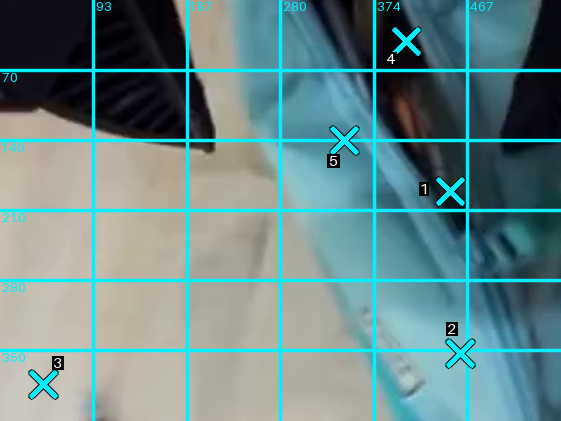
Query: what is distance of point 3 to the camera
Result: 32.9 centimetres
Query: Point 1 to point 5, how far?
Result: 3.8 centimetres
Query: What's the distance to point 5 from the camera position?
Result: 20.5 centimetres
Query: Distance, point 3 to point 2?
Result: 22.7 centimetres
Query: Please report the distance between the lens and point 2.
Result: 17.5 centimetres
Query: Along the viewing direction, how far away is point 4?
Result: 24.1 centimetres
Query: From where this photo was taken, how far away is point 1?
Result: 20.2 centimetres
